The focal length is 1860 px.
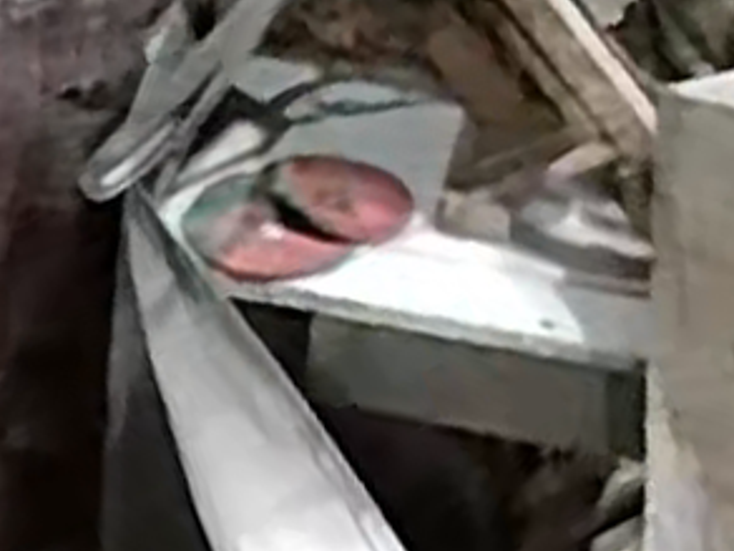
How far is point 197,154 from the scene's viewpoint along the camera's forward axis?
1094mm

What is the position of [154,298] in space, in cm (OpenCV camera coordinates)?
(-11.4, 1.2, 99.8)

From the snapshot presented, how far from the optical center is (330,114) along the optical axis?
3.778 ft

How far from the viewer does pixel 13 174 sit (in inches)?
56.57

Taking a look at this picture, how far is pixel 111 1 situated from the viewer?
53.37 inches

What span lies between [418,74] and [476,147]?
115 mm

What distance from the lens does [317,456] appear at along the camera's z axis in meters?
0.921

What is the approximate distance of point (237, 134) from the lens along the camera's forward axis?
44.12 inches

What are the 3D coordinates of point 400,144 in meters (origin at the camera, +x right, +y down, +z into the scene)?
(0.021, -0.081, 1.151)

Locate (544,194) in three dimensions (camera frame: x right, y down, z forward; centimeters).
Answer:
(10.3, -4.7, 108.9)

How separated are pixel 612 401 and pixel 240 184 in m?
0.256

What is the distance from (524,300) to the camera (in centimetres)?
100.8

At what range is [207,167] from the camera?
3.591 feet

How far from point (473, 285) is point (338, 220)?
9.2 cm

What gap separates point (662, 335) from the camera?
941mm
